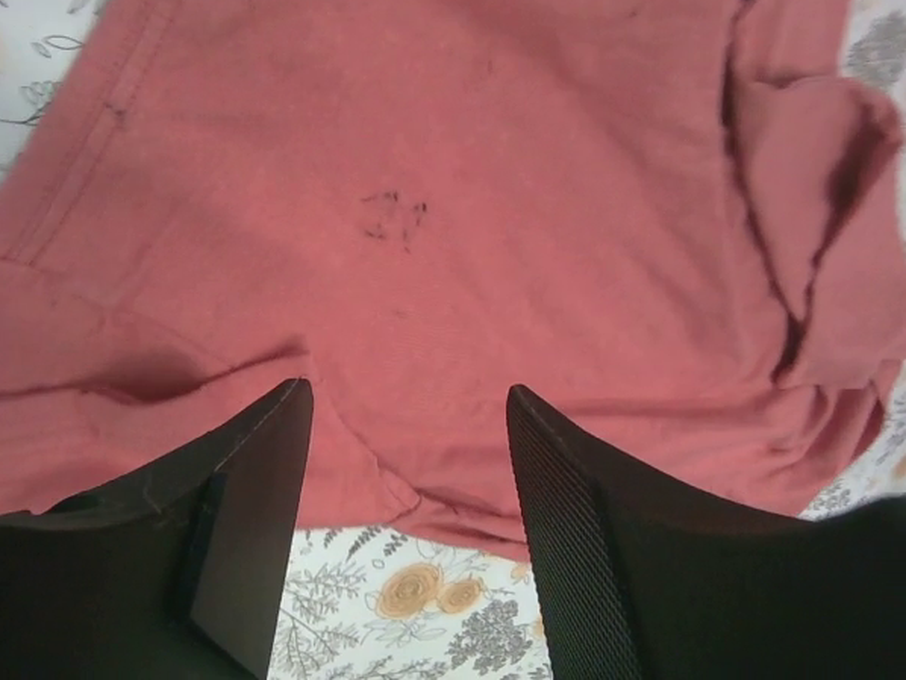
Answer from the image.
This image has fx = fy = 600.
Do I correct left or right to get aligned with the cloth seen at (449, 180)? I'm going with right.
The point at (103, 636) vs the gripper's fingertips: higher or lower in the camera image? The point at (103, 636) is lower in the camera image.
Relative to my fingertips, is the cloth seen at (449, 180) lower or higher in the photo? The cloth seen at (449, 180) is higher in the photo.
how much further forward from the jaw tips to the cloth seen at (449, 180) Estimated 11.3 cm.
